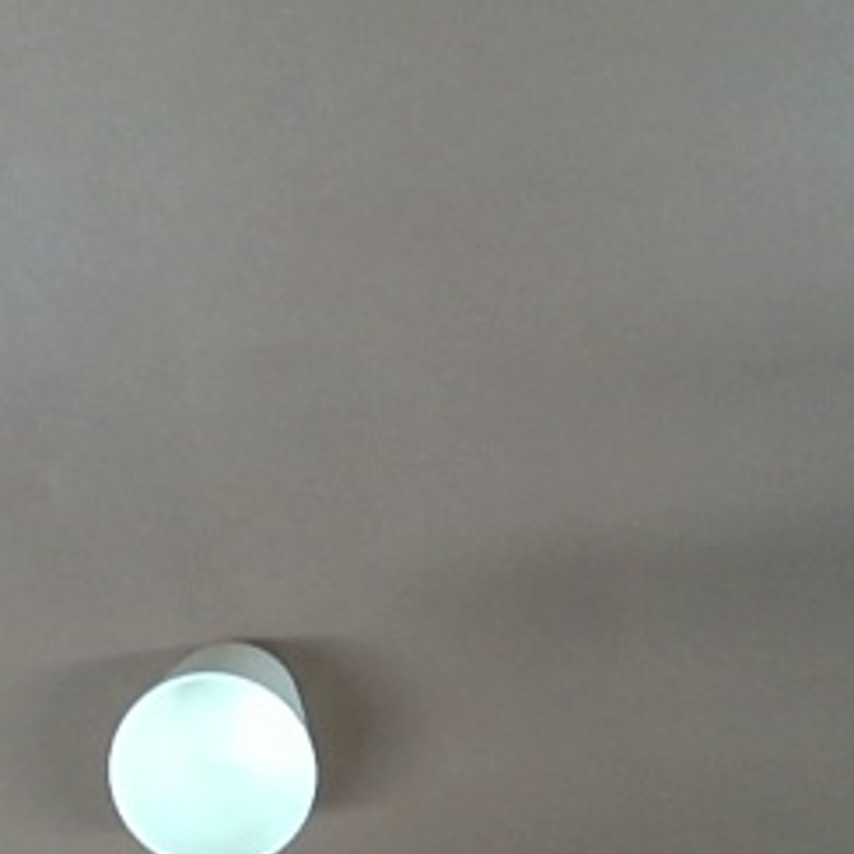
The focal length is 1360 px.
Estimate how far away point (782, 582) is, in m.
0.57
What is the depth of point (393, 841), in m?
0.59
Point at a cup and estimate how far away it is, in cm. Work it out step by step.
Location: (211, 761)
Endpoints: (134, 834), (301, 701)
Apparent size = √((301 − 134)² + (834 − 701)²) = 213 px
Physical size ≈ 8.1 cm
Distance from the camera = focal length × physical size / apparent size = 1360 × 8.1 / 213 = 51.7 cm
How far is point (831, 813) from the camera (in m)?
0.58
